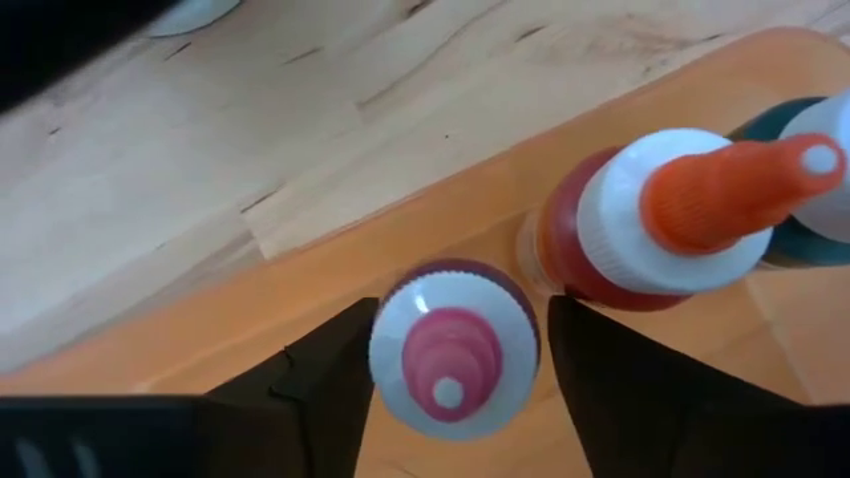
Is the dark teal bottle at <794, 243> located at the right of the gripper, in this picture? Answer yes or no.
Yes
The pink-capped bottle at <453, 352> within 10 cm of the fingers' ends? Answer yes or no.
Yes
